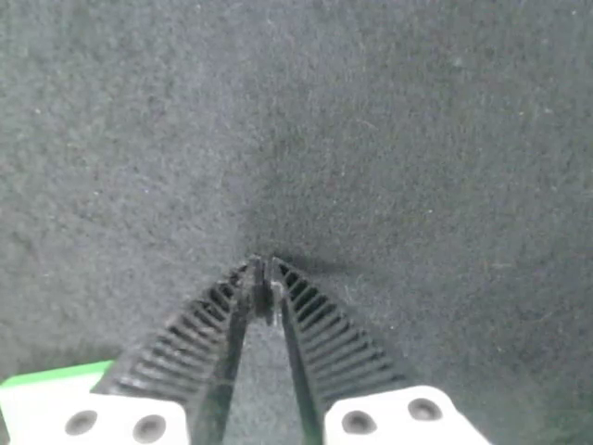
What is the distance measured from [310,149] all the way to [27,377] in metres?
0.117

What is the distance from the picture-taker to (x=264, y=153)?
0.418 ft

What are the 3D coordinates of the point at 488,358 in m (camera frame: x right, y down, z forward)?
(0.065, 0.047, 0.139)

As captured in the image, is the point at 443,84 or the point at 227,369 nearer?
the point at 227,369

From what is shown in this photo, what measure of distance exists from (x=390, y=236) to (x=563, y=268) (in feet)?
0.179

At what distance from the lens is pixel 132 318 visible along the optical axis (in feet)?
0.463

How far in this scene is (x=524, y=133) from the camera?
0.404 ft

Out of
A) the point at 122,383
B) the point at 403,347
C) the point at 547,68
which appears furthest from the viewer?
the point at 403,347

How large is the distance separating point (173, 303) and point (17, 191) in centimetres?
6.0

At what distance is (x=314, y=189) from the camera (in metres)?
0.129

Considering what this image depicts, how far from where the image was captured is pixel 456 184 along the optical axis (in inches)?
5.01

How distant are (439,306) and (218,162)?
8.4cm

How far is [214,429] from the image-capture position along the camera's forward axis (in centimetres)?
8.8

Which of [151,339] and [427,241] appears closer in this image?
[151,339]

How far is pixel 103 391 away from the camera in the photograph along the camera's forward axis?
8.0 cm

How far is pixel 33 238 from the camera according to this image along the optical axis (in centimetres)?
13.7

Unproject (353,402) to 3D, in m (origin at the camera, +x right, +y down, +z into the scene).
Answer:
(0.011, 0.033, 0.075)

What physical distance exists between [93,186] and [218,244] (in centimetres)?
4.3

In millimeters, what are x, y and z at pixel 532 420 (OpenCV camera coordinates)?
(82, 69, 143)

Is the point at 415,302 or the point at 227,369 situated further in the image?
the point at 415,302

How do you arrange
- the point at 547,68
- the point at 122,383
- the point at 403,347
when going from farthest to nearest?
the point at 403,347 → the point at 547,68 → the point at 122,383

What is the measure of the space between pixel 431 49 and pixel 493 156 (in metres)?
0.036

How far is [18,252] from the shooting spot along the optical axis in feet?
0.452
